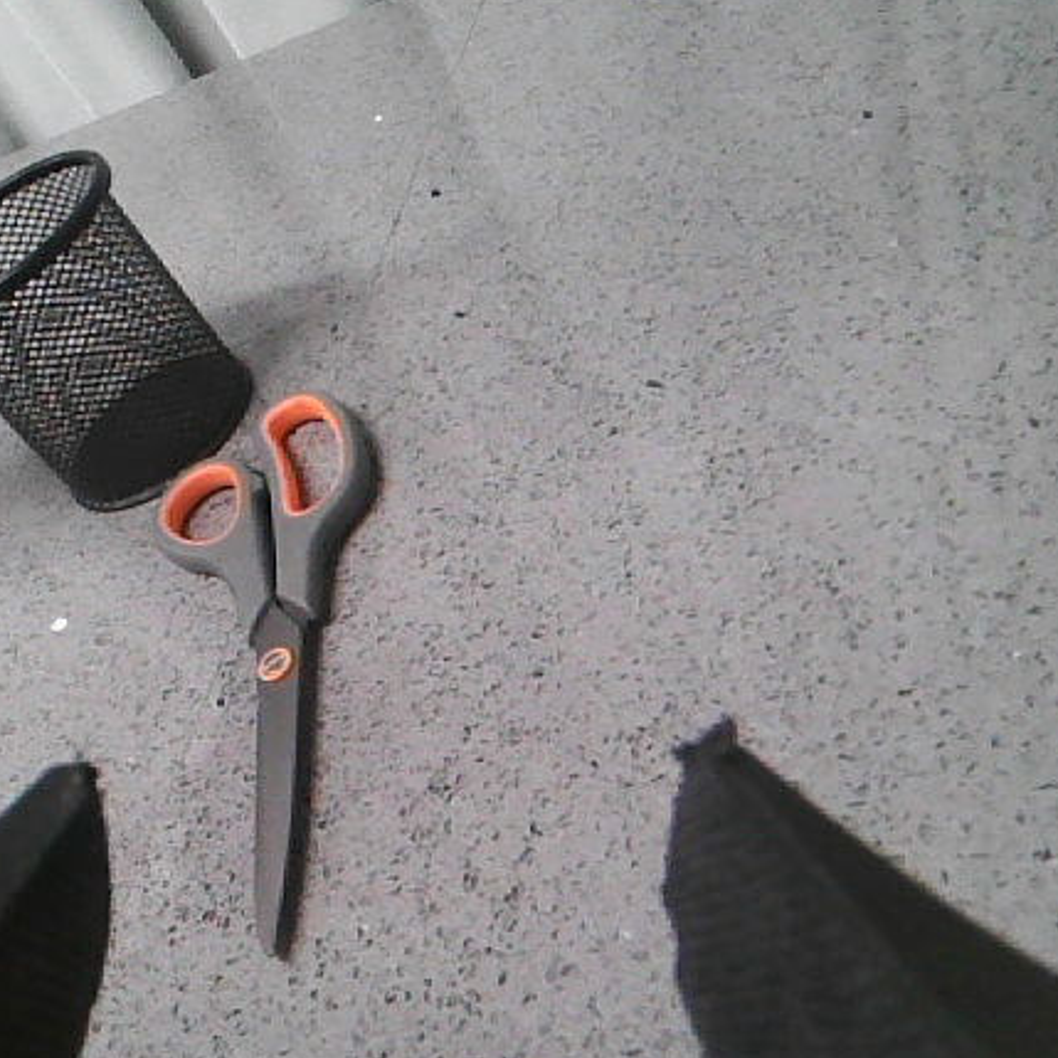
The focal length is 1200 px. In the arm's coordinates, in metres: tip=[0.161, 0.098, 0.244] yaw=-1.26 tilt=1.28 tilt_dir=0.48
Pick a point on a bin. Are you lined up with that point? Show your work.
Bin: at (70, 321)
Going straight down, the gripper lands: below the picture
Gap right in the picture ~ -0.143 m
Gap up in the picture ~ 0.279 m
Picture right, in the arm's axes = (cos(yaw), sin(yaw)) = (cos(-1.26), sin(-1.26)) = (0.306, -0.952)
Picture up, in the arm's axes = (-sin(yaw), cos(yaw)) = (0.952, 0.306)
Move = gap right * picture right + gap up * picture up = -0.143 * (0.306, -0.952) + 0.279 * (0.952, 0.306) = (0.222, 0.222) m
Target = tip + move = (0.161, 0.098) + (0.222, 0.222) = (0.383, 0.320) m
Distance to move = sqrt(0.222**2 + 0.222**2) = 0.314 m
Lined up (within 0.02 m)? 0.314 >= 0.02, so no
